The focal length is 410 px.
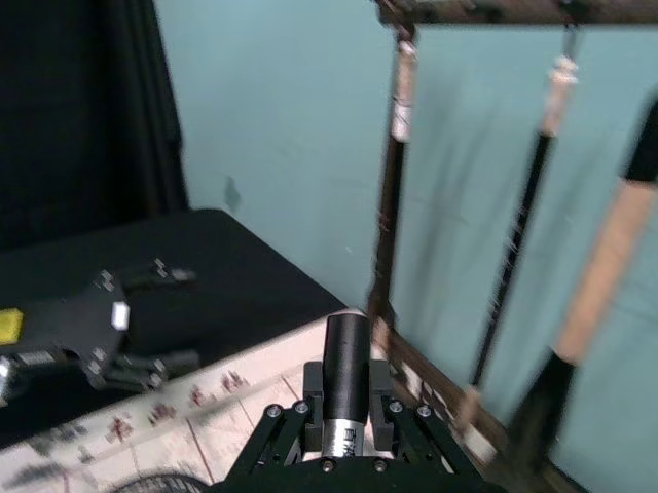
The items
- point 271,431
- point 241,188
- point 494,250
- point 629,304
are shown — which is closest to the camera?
point 271,431

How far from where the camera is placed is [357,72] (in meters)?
0.410

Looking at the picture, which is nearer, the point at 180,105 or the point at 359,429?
the point at 359,429

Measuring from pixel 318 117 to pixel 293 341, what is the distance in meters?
0.260

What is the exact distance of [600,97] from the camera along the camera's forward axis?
0.847ft

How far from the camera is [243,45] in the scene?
1.783 ft

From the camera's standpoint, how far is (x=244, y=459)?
121 millimetres

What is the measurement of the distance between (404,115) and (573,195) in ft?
0.441

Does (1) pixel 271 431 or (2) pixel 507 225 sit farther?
(2) pixel 507 225

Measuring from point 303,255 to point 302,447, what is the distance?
0.457 m

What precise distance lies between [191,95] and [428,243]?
0.522 m

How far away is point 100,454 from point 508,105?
0.427 meters

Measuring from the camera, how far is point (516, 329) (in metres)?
0.356

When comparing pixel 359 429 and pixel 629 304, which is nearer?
pixel 359 429

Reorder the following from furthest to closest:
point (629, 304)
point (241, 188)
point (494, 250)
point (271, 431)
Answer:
point (241, 188) → point (494, 250) → point (629, 304) → point (271, 431)

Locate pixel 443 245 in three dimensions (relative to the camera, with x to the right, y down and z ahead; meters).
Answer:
(0.113, -0.001, 0.389)

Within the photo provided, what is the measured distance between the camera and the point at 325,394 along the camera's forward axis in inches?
6.13

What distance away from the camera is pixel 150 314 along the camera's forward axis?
0.477 meters

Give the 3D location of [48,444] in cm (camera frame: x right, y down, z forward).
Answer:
(-23.2, 16.5, 33.5)

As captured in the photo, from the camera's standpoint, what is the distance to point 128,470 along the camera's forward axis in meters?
0.319

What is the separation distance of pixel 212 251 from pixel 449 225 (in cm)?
36.7

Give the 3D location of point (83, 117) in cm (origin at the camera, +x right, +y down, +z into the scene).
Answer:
(-50.1, -26.7, 82.9)

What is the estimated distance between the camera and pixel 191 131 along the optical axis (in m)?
0.753
